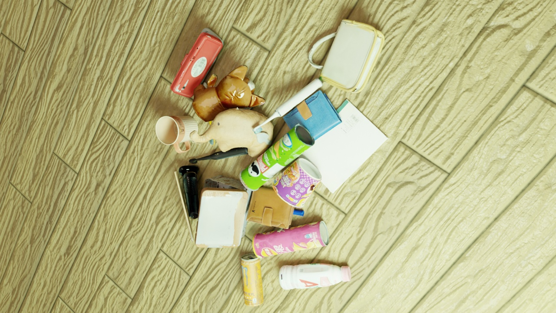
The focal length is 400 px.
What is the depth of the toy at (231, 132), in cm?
108.7
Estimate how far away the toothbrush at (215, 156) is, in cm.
120.3
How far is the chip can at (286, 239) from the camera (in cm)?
112.1
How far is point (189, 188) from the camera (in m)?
1.182
